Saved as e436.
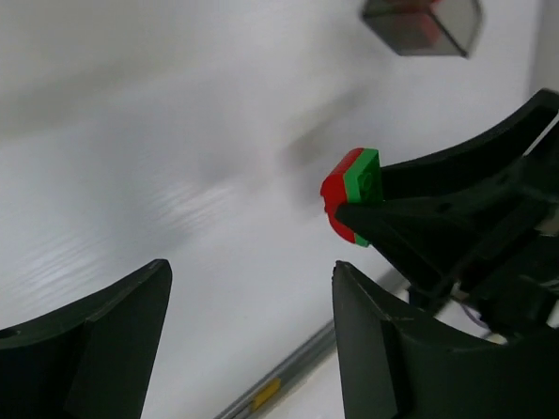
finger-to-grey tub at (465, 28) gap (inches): 11.5
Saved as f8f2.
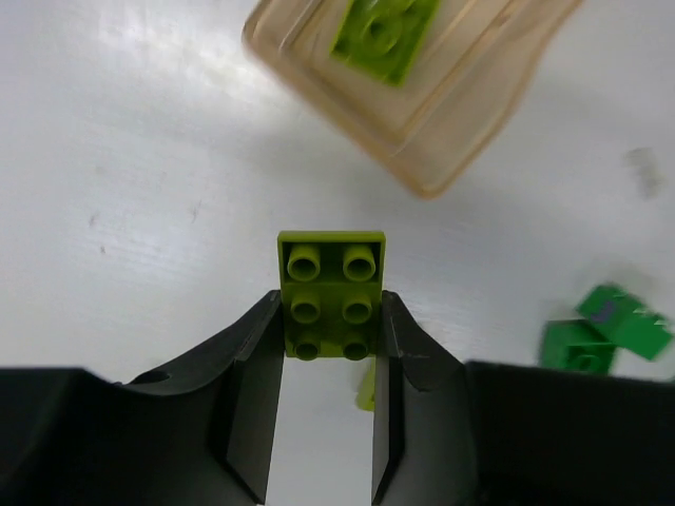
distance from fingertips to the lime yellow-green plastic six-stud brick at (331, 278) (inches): 0.8
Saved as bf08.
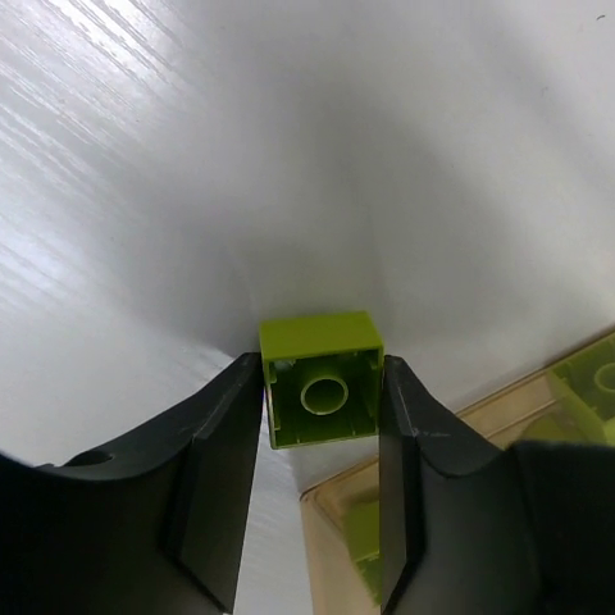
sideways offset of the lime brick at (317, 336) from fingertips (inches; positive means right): +0.1
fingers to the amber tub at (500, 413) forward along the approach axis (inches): 0.2
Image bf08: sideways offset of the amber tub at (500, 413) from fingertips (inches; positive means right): +2.6
